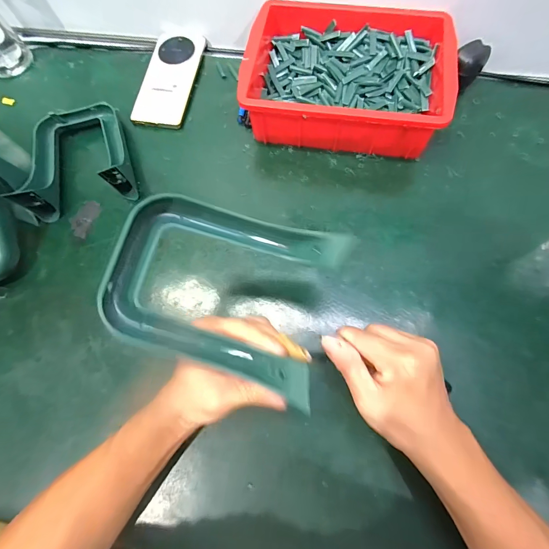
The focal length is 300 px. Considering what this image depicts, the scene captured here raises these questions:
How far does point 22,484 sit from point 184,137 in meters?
0.435

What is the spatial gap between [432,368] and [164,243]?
318 millimetres

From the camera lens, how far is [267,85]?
0.404 m

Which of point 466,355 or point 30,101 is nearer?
point 466,355

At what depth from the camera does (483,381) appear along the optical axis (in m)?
0.305

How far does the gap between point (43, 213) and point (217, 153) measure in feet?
0.781

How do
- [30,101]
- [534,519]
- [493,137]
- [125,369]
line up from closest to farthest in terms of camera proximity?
[534,519] → [125,369] → [493,137] → [30,101]

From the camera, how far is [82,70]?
0.469 metres

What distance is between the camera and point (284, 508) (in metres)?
0.281

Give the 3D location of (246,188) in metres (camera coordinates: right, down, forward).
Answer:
(-0.036, -0.114, 0.389)

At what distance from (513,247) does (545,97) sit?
0.242 metres

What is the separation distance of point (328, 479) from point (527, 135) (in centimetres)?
48.2

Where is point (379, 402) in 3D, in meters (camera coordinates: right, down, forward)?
(0.080, 0.097, 0.227)

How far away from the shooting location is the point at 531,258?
13.10 inches

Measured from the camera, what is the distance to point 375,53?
38.4 cm

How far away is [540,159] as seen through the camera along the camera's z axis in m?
0.363

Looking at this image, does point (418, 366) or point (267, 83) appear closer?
point (418, 366)

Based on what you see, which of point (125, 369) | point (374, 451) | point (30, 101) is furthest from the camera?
point (30, 101)

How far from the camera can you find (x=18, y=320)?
35.9cm

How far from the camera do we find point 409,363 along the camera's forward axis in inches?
8.59

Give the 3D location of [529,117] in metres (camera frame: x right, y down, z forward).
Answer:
(0.347, -0.214, 0.384)

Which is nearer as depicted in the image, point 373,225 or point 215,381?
point 215,381

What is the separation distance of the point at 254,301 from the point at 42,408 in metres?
0.254
